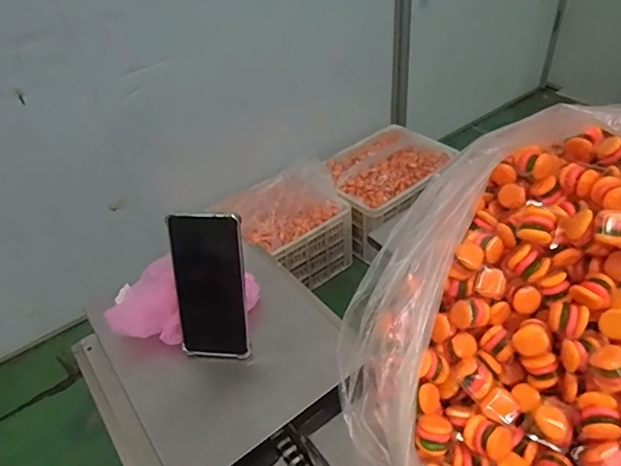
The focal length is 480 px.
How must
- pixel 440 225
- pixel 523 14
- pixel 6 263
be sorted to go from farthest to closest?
pixel 523 14 > pixel 6 263 > pixel 440 225

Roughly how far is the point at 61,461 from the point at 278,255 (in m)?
0.814

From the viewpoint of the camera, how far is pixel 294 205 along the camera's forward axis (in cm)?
153.7

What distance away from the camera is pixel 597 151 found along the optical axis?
0.526 metres

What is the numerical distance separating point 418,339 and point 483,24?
2097 millimetres

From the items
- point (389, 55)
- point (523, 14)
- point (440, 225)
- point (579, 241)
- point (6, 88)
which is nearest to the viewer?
point (579, 241)

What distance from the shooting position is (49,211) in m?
1.409

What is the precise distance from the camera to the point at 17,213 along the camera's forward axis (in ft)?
4.380

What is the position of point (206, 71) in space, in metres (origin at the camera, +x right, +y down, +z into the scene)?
(-0.315, -0.490, 1.460)

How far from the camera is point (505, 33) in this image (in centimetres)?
226.7

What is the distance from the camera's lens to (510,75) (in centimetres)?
247.6

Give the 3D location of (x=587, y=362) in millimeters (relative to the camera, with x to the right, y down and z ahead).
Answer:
(246, 115, 428)

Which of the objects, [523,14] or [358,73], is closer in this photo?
[358,73]

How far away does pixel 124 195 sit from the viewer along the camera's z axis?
5.143 feet

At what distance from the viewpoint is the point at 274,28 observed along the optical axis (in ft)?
5.145

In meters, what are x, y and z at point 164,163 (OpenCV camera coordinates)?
(-0.481, -0.230, 1.590)

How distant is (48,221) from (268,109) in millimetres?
822

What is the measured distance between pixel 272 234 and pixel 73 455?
814 millimetres

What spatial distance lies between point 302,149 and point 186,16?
0.801 meters

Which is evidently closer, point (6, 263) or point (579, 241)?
point (579, 241)

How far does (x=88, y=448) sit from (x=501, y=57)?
2364mm

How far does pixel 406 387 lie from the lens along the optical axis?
448mm

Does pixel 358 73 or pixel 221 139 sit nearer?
pixel 221 139
